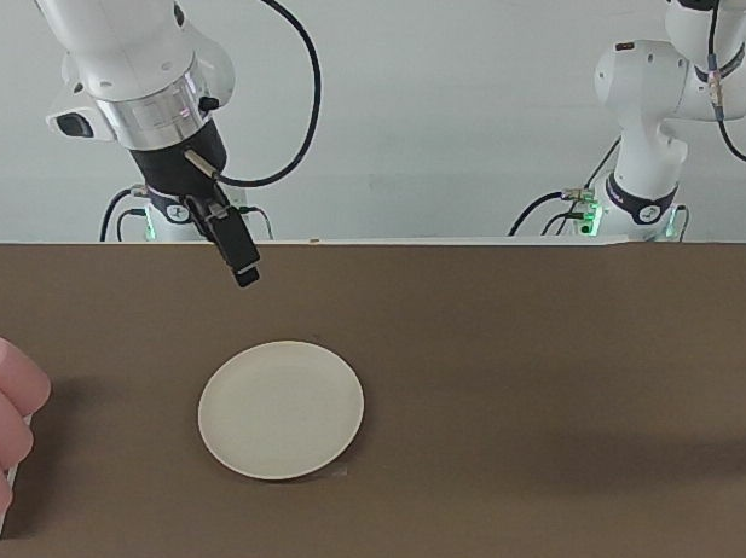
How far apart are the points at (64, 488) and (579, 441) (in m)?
0.692
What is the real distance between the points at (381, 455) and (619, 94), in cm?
66.8
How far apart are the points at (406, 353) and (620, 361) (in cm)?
32.1
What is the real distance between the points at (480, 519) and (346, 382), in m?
0.276
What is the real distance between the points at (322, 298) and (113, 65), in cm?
65.9
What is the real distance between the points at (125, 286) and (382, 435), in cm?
49.8
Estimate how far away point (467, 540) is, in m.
0.942
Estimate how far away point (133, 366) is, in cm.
108.8
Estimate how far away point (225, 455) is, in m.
0.989
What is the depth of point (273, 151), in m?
1.828
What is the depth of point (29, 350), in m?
1.105
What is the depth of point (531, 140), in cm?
184.2
